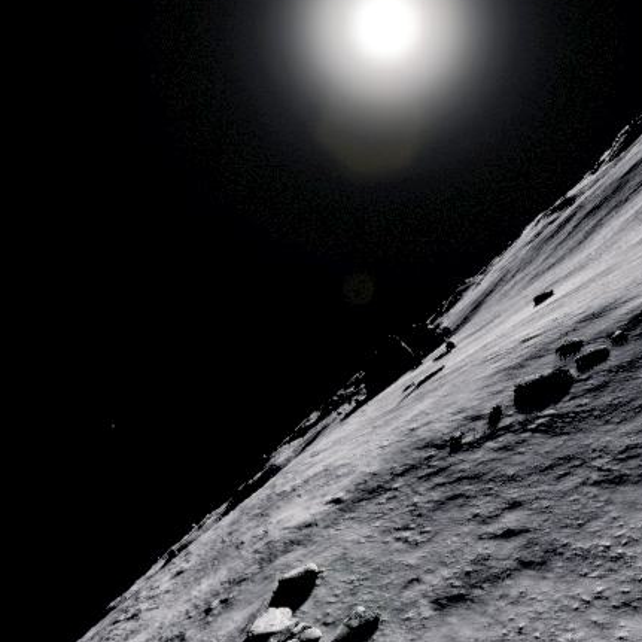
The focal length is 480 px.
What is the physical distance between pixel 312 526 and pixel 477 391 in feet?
29.2

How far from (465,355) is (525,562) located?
29833mm

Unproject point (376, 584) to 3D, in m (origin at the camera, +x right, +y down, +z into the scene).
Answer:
(1.29, 6.16, 10.53)

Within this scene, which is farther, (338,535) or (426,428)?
(426,428)

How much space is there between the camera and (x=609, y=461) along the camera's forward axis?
32.5ft

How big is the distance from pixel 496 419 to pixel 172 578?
67.3 feet

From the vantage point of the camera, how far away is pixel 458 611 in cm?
823

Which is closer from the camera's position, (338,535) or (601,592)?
(601,592)

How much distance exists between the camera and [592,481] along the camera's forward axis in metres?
9.57

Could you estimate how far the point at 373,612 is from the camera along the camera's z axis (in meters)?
9.36

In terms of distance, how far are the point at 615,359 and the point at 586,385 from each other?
1.41 m

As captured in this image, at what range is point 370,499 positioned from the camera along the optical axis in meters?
16.0

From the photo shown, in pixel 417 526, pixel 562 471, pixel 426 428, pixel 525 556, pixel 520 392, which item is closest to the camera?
pixel 525 556

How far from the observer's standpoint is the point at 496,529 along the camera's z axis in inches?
392

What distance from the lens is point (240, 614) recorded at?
13103 millimetres

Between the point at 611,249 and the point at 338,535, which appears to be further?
the point at 611,249

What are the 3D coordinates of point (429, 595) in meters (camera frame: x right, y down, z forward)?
(2.21, 5.60, 9.12)

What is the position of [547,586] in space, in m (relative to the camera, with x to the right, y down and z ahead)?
(3.90, 4.58, 7.60)

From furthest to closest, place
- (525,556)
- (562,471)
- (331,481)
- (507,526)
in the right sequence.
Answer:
(331,481)
(562,471)
(507,526)
(525,556)

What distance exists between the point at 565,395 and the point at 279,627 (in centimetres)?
1059

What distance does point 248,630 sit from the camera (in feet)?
38.0

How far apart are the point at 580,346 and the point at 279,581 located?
13.4 metres

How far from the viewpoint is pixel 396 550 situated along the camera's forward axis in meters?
11.5
